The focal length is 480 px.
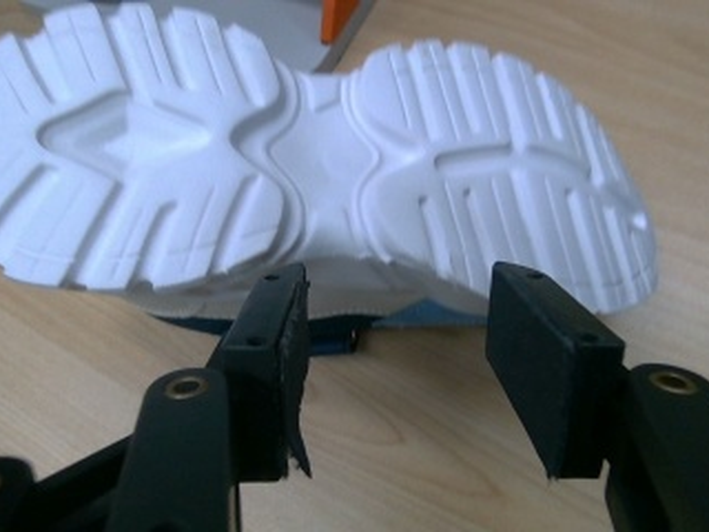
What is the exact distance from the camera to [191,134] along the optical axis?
12.8cm

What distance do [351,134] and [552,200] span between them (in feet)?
0.217

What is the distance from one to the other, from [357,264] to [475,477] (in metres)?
0.102

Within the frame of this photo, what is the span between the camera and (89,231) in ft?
0.367

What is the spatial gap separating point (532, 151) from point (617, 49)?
0.134 metres

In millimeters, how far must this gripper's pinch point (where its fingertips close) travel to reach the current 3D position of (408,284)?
30

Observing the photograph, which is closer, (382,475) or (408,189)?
(408,189)

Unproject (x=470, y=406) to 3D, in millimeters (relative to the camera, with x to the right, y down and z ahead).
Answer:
(46, 56, 191)

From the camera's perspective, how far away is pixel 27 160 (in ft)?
0.382

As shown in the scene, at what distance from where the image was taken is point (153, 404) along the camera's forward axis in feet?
0.210

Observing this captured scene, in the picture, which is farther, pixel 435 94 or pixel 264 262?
pixel 435 94

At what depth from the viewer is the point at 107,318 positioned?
230mm

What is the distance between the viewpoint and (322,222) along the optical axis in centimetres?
13.2

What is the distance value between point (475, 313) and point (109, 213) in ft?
0.340

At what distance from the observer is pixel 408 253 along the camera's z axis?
130 mm

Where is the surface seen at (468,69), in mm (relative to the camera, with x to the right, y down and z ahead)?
(38, -65, 159)

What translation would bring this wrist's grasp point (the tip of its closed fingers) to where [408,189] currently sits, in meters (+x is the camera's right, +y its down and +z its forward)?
(0.006, -0.028, 0.026)

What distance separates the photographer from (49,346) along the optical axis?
230 mm

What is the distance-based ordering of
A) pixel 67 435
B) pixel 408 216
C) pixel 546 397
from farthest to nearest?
1. pixel 67 435
2. pixel 408 216
3. pixel 546 397

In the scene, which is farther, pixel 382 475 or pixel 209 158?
pixel 382 475

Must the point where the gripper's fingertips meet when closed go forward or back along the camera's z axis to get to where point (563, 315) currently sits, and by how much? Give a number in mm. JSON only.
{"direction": "back", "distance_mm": 33}

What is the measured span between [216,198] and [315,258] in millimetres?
31

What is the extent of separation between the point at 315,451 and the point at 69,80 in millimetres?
152

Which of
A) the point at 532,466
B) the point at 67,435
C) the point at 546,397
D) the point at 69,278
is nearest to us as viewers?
the point at 546,397

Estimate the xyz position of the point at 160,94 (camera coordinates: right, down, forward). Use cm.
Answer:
(-5.2, -4.6, 13.0)

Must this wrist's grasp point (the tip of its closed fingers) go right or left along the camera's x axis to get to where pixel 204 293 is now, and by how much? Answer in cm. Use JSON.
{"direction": "left", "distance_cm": 5.1}

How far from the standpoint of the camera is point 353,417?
196 millimetres
